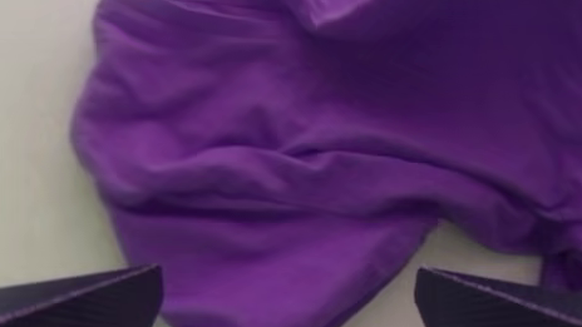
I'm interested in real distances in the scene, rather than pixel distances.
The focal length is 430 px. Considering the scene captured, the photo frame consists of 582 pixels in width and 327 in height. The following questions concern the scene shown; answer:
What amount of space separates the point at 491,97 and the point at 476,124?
0.03 metres

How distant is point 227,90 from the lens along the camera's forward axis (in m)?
0.25

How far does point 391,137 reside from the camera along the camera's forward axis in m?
0.27

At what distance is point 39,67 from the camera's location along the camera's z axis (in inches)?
8.93

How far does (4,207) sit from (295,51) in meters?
0.20

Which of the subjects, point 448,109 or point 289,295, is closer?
point 289,295

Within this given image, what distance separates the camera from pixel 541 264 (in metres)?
0.31

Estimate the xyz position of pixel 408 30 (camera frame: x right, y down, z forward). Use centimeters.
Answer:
(7.7, -8.8, 26.8)

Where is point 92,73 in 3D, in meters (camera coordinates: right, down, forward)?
(-0.108, -0.050, 0.215)

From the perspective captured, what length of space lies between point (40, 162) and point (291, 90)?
0.15 m

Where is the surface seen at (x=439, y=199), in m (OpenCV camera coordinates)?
(0.096, 0.023, 0.267)

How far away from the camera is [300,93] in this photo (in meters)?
0.26

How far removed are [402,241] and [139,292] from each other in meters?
0.19

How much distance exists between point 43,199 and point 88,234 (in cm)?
3.3

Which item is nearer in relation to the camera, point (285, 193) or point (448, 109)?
point (285, 193)

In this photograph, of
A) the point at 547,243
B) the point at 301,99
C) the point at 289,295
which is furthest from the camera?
the point at 547,243

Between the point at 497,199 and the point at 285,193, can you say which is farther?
the point at 497,199

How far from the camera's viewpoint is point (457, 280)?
3.46 inches

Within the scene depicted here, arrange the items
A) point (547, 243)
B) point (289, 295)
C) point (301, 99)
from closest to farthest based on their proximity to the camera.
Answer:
point (289, 295) < point (301, 99) < point (547, 243)

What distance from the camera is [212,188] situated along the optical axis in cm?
21.8

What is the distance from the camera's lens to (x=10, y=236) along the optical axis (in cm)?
19.8

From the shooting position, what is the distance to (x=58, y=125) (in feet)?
0.73
